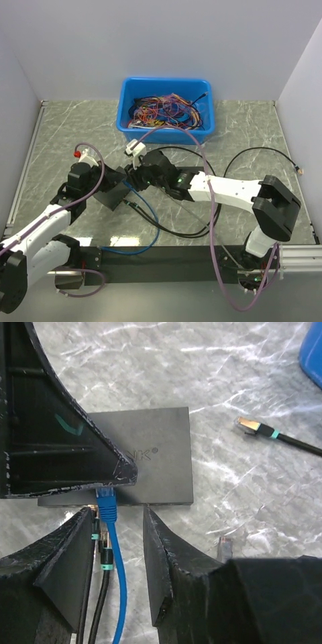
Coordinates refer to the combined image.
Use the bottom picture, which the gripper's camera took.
How far left/right must the TCP travel to sit in line with the switch port seen at [160, 500]? Answer: right by 3.9 cm
Forward gap along the gripper's axis between gripper tips and the switch port seen at [160, 500]? Answer: about 7.0 cm
